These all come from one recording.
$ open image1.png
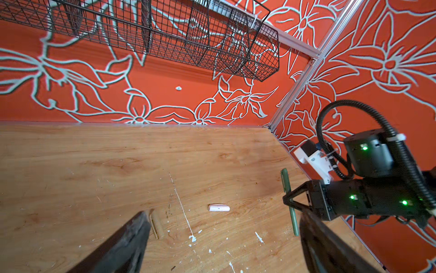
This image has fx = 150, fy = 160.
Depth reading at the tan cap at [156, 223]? 33.7 cm, roughly.
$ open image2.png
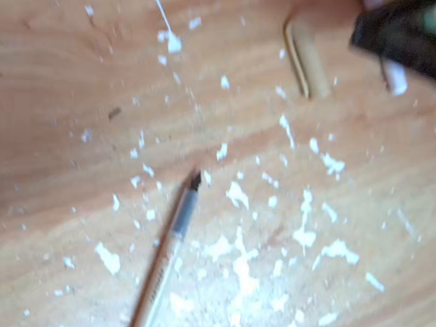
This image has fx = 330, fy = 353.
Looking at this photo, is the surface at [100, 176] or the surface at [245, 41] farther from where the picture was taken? I'd go with the surface at [245, 41].
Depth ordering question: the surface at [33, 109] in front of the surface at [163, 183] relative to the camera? Yes
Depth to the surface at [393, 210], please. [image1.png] Its depth is about 22.4 cm.
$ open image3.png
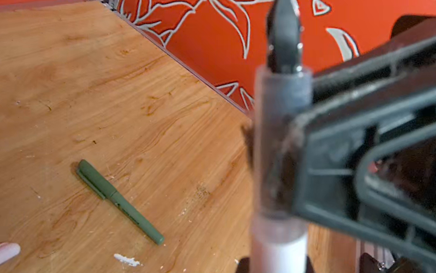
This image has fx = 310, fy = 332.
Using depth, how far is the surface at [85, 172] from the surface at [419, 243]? I'd say 40.9 cm.
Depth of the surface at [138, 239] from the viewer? It's 40.2 cm away.
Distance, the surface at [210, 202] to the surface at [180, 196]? Around 4.5 cm.
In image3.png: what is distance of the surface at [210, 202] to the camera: Close to 48.1 cm.
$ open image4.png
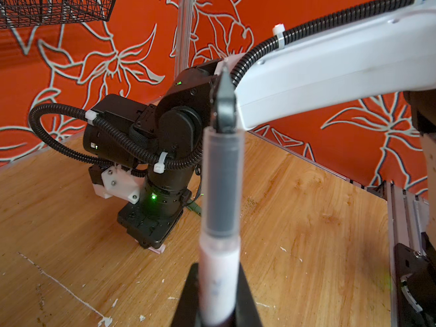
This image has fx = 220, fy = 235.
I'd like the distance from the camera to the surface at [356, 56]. It's 16.2 cm away.
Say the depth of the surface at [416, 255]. Maybe 47.0 cm.
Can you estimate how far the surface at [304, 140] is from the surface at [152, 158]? approx 59.6 cm
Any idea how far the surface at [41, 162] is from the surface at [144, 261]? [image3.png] It's about 16.6 cm.
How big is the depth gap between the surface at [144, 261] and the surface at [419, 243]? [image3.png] My estimate is 32.5 cm.
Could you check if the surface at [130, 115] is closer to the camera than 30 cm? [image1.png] No
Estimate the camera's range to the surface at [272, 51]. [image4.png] Depth: 17.4 cm.
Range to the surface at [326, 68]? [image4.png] 17.0 cm from the camera.
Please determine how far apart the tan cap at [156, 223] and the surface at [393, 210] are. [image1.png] Close to 41.9 cm.
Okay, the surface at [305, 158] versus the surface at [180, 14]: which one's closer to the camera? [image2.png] the surface at [180, 14]
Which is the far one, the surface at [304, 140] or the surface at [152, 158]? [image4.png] the surface at [304, 140]
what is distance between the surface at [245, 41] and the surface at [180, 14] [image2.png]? The distance is about 5.0 cm.
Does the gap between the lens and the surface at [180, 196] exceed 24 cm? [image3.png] Yes
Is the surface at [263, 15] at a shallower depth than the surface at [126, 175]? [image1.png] No
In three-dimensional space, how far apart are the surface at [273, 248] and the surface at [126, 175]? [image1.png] About 42.0 cm.
